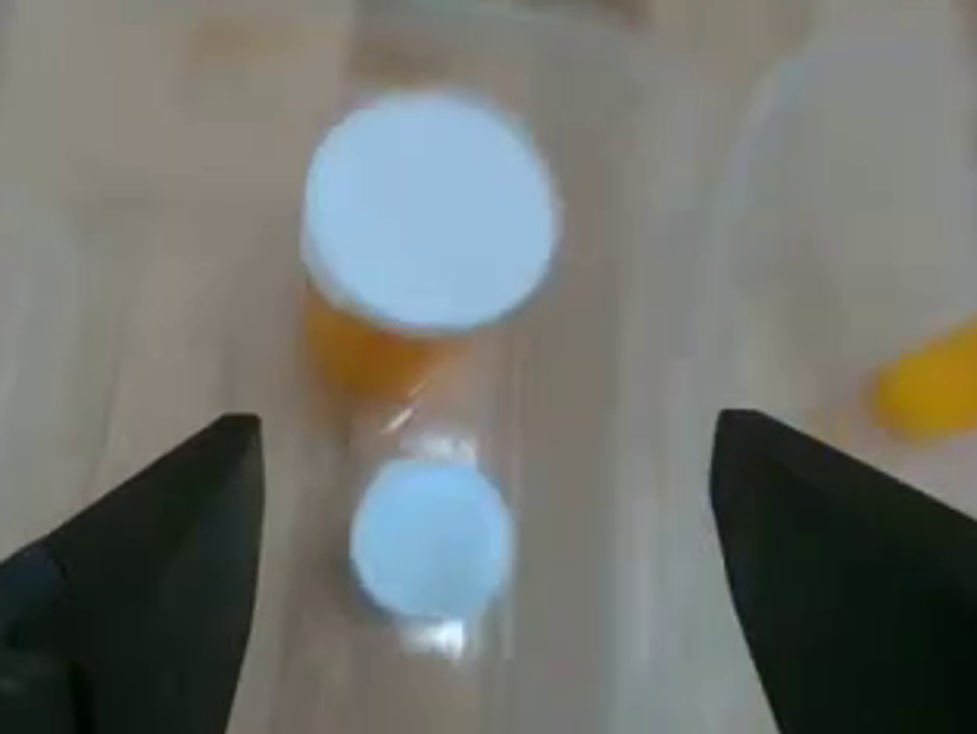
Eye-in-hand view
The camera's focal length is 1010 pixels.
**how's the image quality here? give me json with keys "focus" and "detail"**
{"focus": "blurry", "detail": "low"}

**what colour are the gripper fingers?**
they're a very dark, nearly black colour.

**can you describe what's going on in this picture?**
two bottles with round white tops are seen from above, one larger and one smaller, standing on a light brownish surface. dark gripper fingers poke in from the lower left and lower right. there's also a yellow-orange object partly cut off at the right edge.

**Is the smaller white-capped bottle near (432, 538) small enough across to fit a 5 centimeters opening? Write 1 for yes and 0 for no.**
1

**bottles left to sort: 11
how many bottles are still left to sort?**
there are 11 bottles left to sort.

